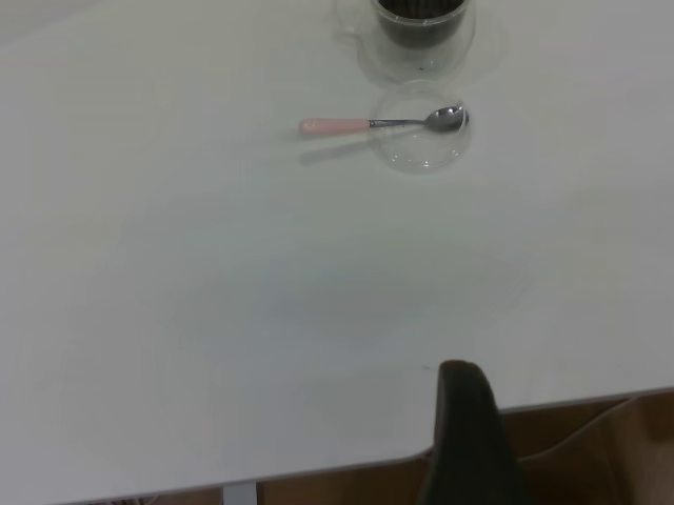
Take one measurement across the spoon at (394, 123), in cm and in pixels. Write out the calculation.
True size ≈ 14.1 cm
Endpoints: (303, 132), (467, 117)
Size in the image = √((467 - 303)² + (132 - 117)²) = 165 px
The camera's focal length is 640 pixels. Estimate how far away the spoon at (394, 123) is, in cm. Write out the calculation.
Distance = focal length × true size / size in the image = 640 × 14.1 / 165 = 54.7 cm
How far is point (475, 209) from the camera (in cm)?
51.8
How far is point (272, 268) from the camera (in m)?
0.51
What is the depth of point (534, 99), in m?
0.56
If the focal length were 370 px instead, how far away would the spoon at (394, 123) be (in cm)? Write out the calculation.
Distance = focal length × true size / size in the image = 370 × 14.1 / 165 = 31.6 cm
